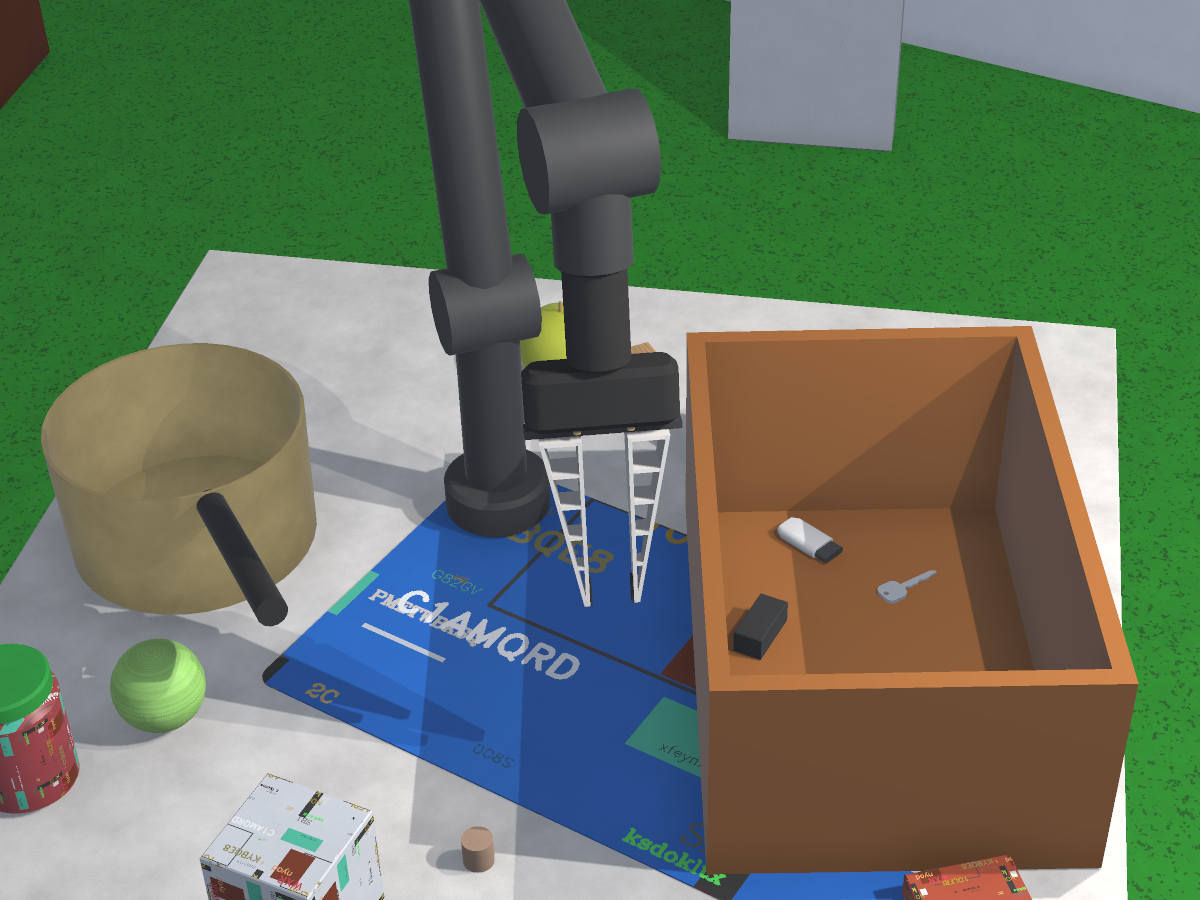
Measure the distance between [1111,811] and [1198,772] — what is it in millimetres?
1233

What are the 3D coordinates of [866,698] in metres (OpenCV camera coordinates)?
(0.163, 0.152, 1.233)

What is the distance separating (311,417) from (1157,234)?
2070 millimetres

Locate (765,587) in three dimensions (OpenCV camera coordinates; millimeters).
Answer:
(127, 105, 1548)

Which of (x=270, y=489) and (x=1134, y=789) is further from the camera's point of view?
(x=1134, y=789)

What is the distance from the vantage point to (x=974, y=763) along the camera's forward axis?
126.9 cm

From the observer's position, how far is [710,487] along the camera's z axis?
1.381m

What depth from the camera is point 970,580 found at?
5.084 ft

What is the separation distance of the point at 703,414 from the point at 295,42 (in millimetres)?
2776

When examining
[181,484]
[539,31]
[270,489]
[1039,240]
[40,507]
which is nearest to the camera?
[539,31]

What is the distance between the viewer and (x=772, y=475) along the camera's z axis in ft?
5.237

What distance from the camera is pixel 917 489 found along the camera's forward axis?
1.605 meters

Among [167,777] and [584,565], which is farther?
[167,777]

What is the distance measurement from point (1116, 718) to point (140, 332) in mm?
2281

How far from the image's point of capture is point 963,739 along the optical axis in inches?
49.42

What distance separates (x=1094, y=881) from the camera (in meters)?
1.324

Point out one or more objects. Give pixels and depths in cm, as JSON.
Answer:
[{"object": "cylinder", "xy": [477, 849], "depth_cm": 132.8}, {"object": "key", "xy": [898, 589], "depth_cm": 153.9}]

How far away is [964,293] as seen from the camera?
3.274 m
